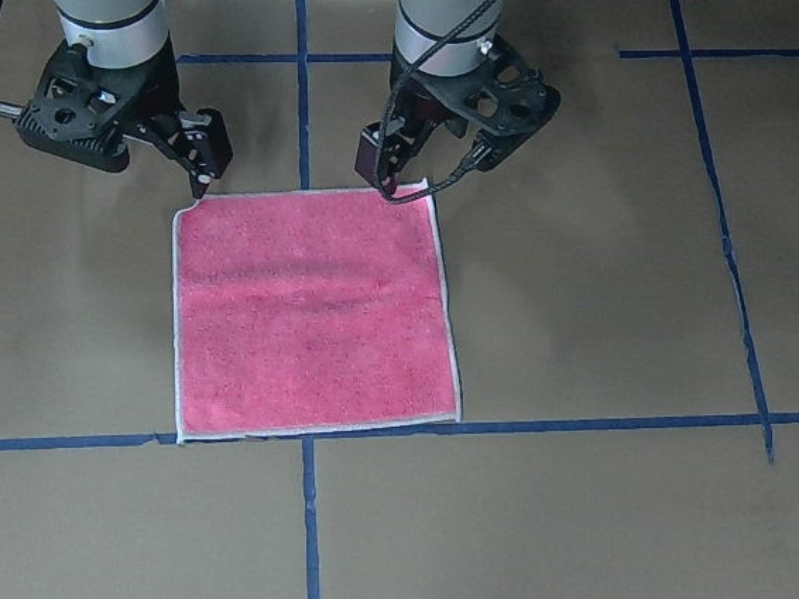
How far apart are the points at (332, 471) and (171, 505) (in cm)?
13.6
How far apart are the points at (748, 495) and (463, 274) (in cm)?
31.1
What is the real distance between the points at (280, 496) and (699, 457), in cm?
36.2
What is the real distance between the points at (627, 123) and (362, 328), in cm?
35.1
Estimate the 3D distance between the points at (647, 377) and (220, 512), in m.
0.39
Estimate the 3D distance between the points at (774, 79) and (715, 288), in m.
0.26
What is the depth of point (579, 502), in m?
0.82
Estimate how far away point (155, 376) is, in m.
0.85
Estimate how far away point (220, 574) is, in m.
0.78
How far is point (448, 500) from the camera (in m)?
0.82
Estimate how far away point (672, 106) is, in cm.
99.1
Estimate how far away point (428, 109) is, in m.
0.76
